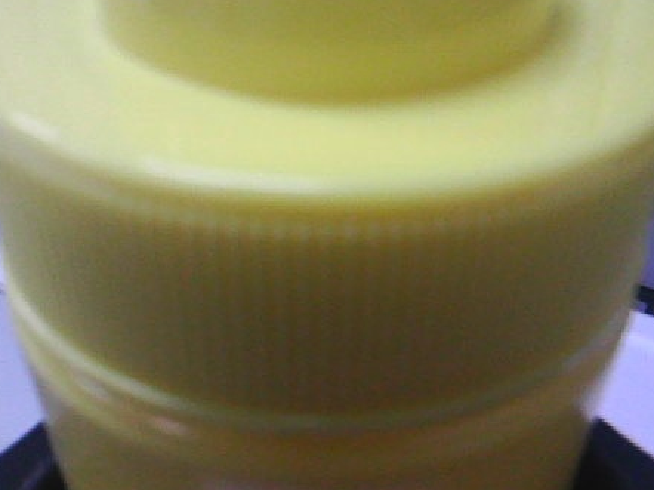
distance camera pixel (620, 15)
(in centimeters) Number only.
7.8
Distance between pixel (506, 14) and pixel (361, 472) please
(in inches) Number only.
1.5
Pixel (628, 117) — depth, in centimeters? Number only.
6.7
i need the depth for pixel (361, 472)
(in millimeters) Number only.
57
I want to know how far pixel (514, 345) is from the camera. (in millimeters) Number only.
57
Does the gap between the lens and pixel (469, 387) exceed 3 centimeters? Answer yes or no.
yes
